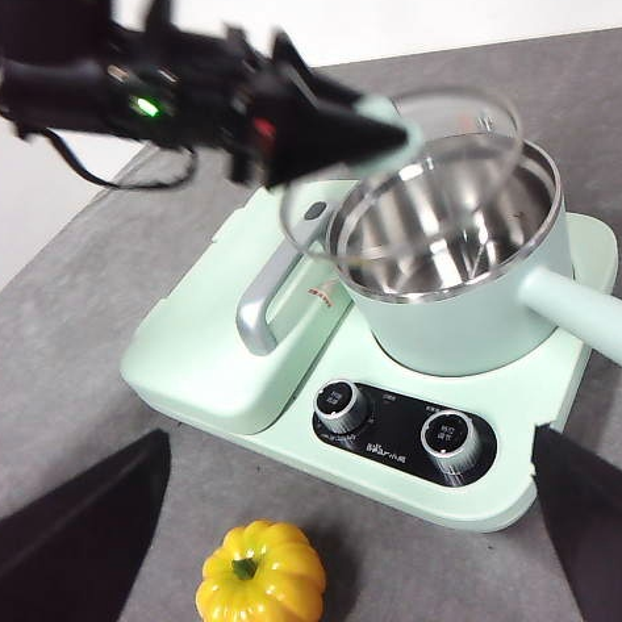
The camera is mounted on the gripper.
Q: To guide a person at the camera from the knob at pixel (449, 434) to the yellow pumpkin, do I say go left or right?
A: Left.
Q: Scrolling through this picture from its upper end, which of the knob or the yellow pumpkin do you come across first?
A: The knob.
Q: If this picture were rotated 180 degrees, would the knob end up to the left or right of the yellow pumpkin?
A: Left.
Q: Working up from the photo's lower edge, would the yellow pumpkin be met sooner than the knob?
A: Yes.
